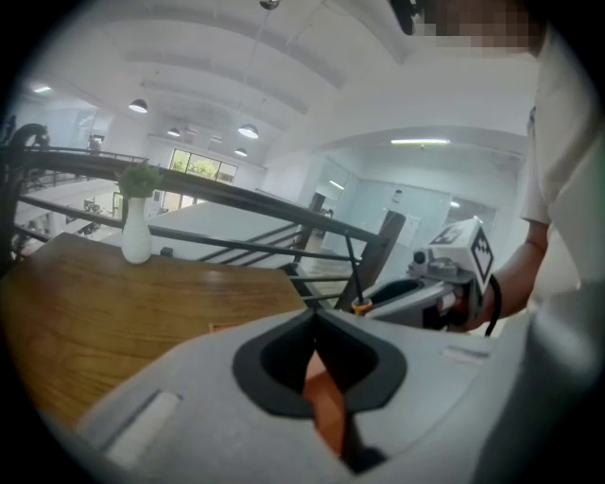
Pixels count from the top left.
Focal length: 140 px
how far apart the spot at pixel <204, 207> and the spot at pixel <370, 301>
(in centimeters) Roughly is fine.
approximately 224 cm
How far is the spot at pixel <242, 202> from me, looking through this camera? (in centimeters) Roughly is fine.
approximately 54 cm
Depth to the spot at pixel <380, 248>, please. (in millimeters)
approximately 1371 mm
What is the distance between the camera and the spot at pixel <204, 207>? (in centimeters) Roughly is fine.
approximately 169 cm
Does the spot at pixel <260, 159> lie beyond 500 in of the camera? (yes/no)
no
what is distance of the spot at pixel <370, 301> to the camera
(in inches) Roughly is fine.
approximately 5 in
